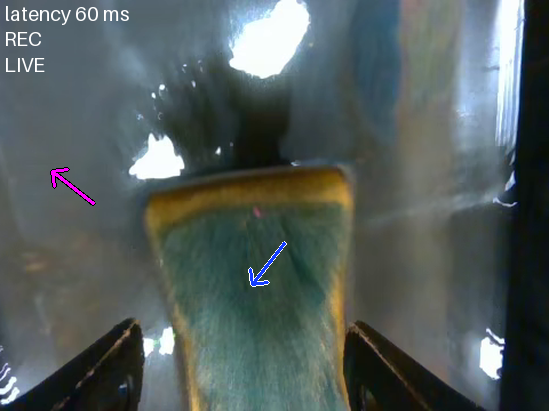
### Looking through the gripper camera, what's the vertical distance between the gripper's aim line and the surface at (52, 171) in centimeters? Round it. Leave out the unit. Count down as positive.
-3

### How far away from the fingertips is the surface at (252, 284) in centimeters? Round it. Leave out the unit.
3

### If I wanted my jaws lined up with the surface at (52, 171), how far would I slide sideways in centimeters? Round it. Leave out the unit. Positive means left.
6

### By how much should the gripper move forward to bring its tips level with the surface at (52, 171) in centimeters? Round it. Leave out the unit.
4

